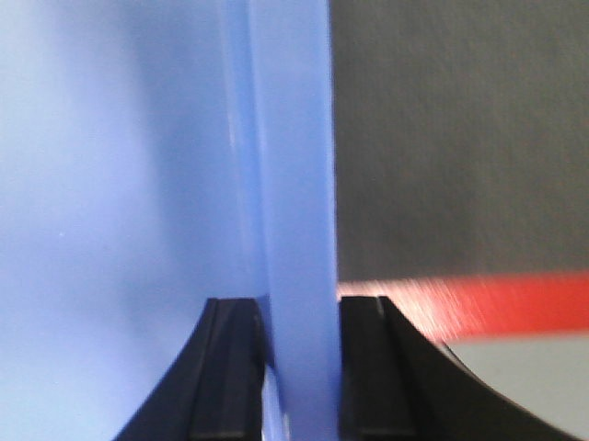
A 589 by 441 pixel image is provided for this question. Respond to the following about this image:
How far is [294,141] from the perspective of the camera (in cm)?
8.2

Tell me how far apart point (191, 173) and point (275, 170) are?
6.0 centimetres

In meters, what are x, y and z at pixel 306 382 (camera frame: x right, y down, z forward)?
(0.002, 0.036, 0.092)

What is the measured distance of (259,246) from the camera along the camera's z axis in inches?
5.51

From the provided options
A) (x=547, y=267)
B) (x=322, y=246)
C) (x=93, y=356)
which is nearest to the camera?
(x=322, y=246)

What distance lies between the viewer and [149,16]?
12.7 centimetres

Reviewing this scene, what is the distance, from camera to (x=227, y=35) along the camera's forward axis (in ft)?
0.421

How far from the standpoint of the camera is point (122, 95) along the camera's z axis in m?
0.131

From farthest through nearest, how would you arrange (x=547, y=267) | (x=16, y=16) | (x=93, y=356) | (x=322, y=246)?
(x=547, y=267), (x=93, y=356), (x=16, y=16), (x=322, y=246)

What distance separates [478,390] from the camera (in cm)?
7.3

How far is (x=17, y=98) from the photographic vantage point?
0.422ft

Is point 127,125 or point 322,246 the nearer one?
point 322,246

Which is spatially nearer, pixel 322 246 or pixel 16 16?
pixel 322 246

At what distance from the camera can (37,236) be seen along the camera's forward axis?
5.45 inches

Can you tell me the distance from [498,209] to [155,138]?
16.8 centimetres

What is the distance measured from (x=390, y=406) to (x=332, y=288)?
0.023m

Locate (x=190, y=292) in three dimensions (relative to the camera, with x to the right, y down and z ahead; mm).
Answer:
(-33, 28, 144)

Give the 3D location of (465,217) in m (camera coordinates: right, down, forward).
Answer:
(0.084, 0.006, 0.225)

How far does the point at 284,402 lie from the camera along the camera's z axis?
0.094 m

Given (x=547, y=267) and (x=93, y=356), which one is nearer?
(x=93, y=356)

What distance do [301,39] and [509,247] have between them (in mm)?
190

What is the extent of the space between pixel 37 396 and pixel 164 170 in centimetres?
8.8

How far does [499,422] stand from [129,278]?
0.113m
